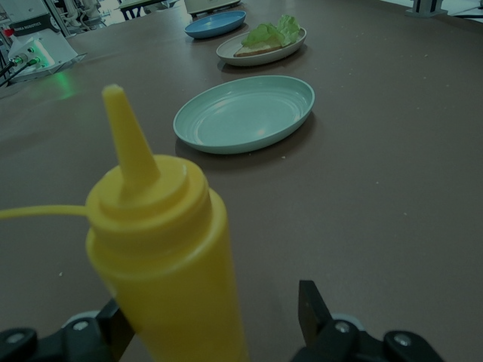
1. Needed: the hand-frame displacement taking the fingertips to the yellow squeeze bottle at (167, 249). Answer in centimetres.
1.2 to the left, 5.0 up and 7.5 back
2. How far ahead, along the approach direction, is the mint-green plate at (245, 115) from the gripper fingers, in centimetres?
27.5
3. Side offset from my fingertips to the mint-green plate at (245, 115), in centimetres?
1.7 to the right
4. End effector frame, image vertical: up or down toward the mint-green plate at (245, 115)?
up
